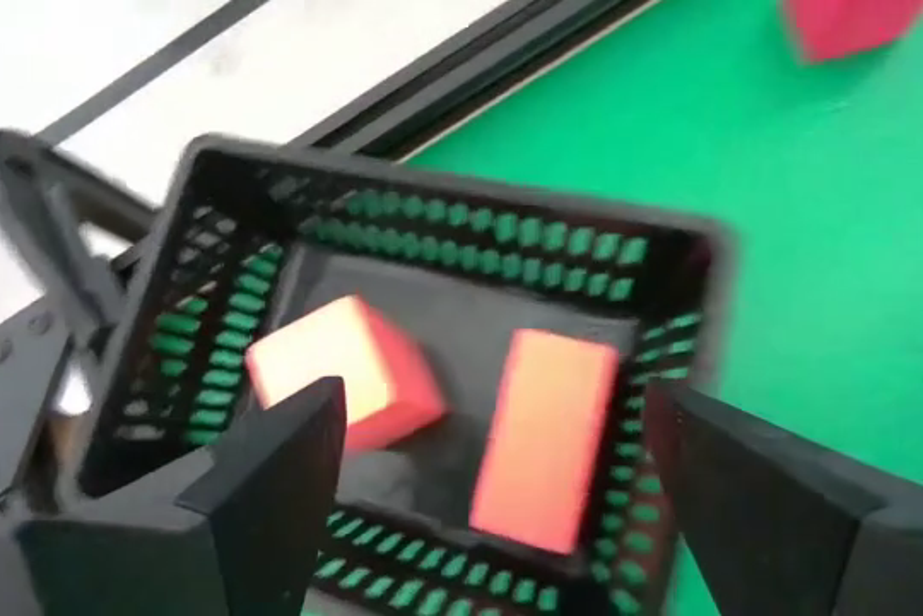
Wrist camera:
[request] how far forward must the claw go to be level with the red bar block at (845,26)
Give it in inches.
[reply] Approximately 3.9 inches.
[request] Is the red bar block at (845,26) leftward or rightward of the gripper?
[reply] The red bar block at (845,26)? right.
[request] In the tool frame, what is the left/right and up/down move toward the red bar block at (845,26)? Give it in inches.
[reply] Move 4.6 inches right and 3.2 inches up.
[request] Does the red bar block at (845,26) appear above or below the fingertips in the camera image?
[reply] The red bar block at (845,26) appears above the fingertips in the camera image.
